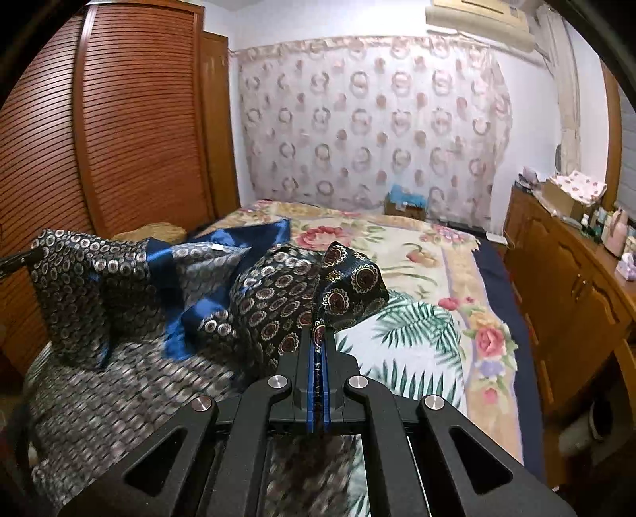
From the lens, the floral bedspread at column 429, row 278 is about 84 cm away.
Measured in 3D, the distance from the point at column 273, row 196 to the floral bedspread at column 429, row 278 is 177 cm.
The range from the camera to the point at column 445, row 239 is 112 cm.
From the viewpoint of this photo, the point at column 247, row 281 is 17 cm away.
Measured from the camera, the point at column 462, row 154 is 148 cm away.
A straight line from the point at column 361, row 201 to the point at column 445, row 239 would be 101 cm long.
